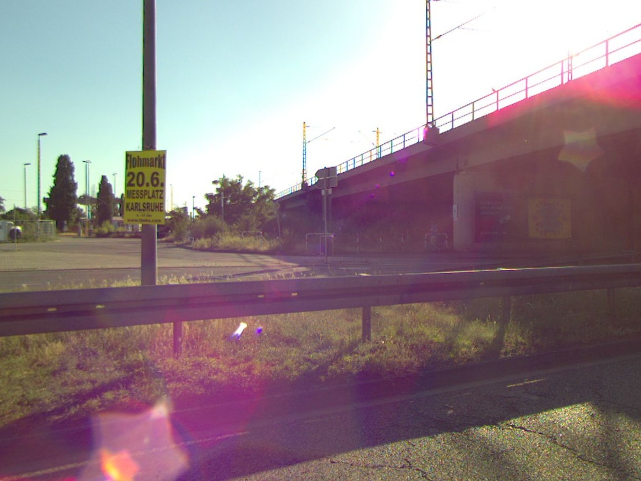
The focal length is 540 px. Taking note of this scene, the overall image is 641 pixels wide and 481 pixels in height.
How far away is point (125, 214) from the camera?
700cm

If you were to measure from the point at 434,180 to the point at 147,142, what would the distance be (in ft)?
134

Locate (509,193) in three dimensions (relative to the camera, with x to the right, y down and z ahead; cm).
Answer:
(1179, -283, 3310)

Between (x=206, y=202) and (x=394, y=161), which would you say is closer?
(x=394, y=161)

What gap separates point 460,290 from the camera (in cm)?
596

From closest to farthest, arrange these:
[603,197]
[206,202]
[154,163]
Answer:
1. [154,163]
2. [603,197]
3. [206,202]

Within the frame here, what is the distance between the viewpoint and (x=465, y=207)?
32.0 metres

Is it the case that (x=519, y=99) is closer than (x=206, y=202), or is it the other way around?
(x=519, y=99)

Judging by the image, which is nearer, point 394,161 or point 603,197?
point 603,197

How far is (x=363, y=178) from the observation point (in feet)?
176

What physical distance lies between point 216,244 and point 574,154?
21.0 m

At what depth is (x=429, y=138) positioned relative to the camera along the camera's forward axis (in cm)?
3143

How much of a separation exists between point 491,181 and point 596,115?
37.7 ft

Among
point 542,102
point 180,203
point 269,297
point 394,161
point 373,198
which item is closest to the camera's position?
point 269,297

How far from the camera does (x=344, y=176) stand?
193 feet

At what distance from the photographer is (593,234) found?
35657 millimetres

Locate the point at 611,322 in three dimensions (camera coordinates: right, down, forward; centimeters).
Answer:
(371, 101, 677)

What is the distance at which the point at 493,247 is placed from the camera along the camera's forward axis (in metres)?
28.3

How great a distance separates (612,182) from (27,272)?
116 ft

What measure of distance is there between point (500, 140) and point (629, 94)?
9.27 metres

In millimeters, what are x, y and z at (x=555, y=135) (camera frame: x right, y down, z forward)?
(10728, -4581, 23943)

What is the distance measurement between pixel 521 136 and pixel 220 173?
3868cm

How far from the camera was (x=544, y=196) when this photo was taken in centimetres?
3400
